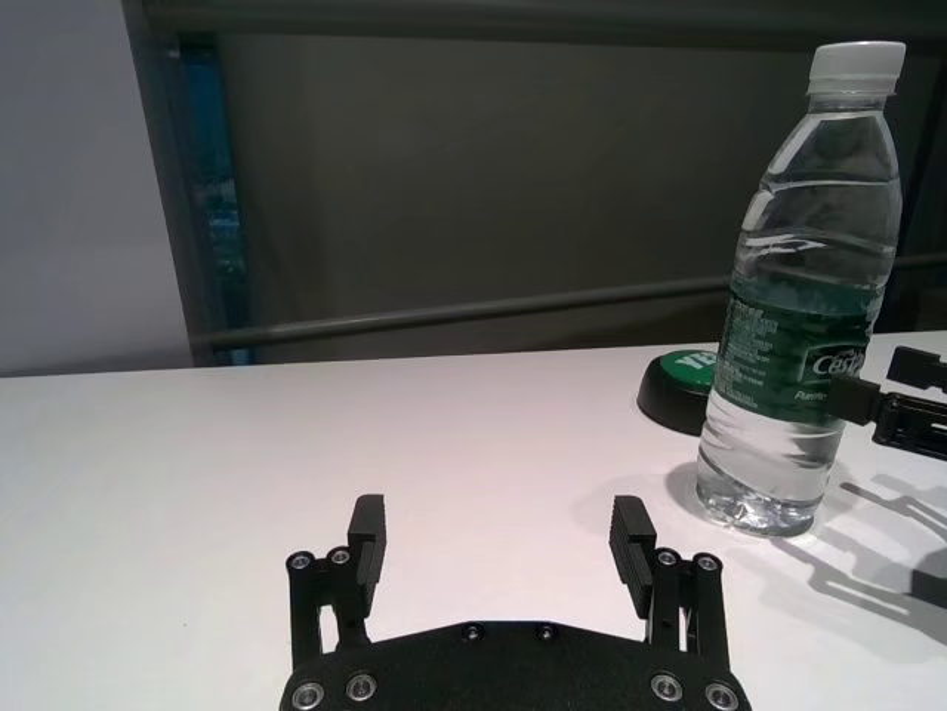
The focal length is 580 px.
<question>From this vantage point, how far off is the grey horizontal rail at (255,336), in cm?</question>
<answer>72.9 cm</answer>
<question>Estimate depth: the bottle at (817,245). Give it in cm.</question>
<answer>24.5 cm</answer>
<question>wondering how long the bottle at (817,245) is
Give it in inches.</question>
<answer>9.0 in</answer>
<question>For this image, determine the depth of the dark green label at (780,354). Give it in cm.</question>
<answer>26.7 cm</answer>
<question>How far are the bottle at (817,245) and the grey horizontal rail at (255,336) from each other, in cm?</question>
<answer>64.0 cm</answer>
